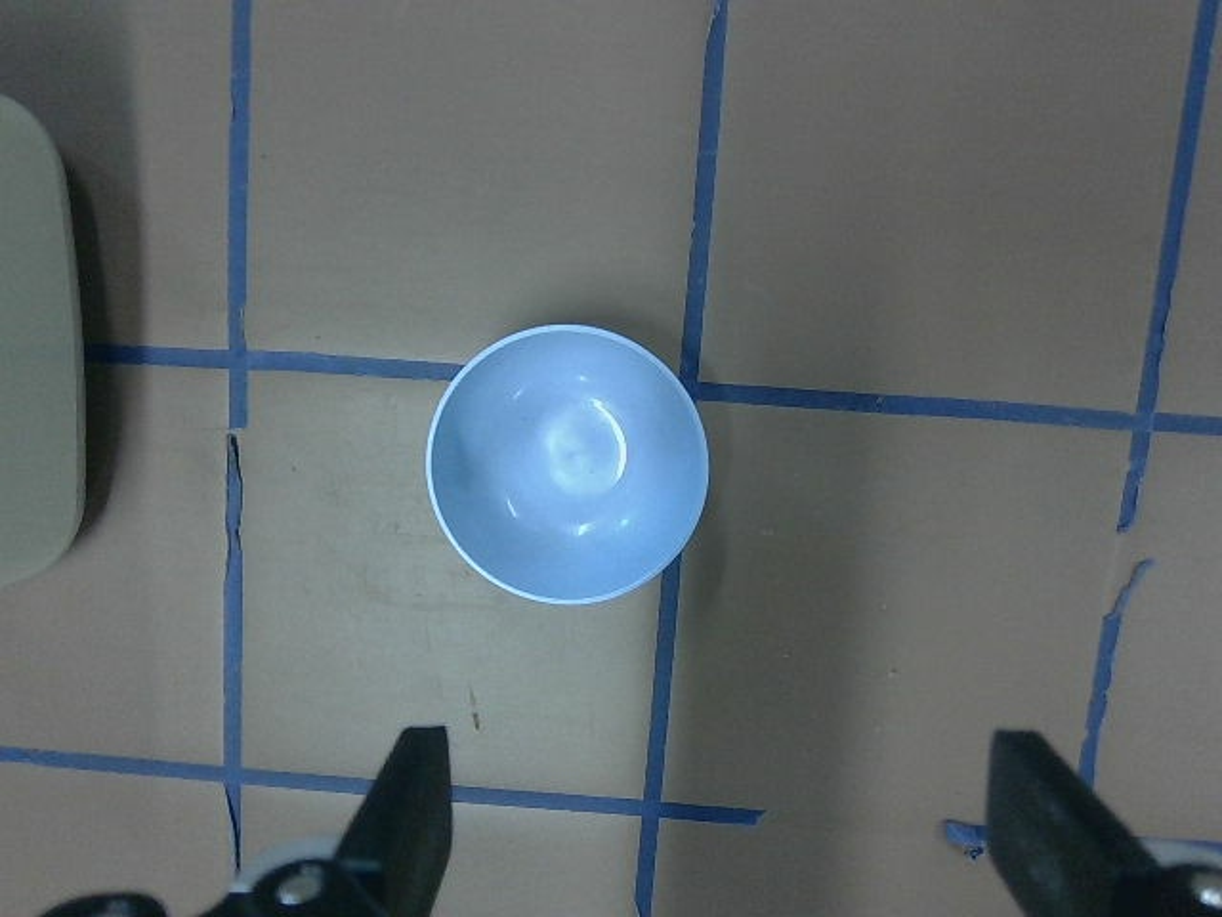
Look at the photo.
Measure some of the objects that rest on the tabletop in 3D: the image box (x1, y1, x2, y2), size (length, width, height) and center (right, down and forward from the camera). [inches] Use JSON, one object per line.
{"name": "light blue bowl", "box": [426, 325, 708, 604], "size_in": [5.2, 5.2, 2.0], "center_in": [-0.8, 0.0, 17.9]}

